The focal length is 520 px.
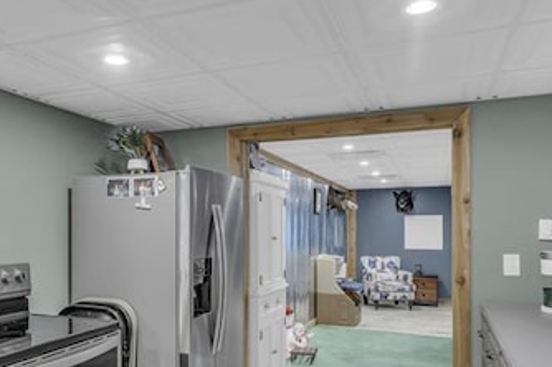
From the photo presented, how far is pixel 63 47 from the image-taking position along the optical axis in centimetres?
218

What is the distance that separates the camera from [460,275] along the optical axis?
3283 mm

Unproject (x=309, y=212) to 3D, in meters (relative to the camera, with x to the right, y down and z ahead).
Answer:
(0.49, 0.46, 7.97)

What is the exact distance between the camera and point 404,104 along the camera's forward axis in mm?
3423

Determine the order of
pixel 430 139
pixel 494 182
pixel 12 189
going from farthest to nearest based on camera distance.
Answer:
pixel 430 139, pixel 494 182, pixel 12 189

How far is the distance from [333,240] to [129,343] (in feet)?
23.3

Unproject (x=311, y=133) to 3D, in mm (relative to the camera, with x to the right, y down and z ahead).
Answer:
(231, -339, 3720)

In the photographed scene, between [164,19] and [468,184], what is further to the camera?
[468,184]

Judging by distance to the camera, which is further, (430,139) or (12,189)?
(430,139)

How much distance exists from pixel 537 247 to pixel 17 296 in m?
2.97

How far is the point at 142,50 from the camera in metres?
2.26

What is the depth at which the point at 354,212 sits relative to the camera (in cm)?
1107

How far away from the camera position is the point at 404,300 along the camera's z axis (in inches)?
380

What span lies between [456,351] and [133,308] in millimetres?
2011

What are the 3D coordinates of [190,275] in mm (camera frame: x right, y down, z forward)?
(-496, 532, 2910)

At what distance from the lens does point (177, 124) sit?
148 inches

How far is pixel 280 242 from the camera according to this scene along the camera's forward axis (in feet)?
14.7

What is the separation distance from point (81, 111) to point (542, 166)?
284 cm

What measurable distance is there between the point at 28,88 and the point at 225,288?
5.47ft

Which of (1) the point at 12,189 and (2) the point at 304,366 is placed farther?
(2) the point at 304,366

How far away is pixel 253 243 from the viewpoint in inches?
155

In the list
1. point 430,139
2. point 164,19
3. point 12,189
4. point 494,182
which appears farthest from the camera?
point 430,139

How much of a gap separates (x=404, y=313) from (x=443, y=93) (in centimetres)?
664
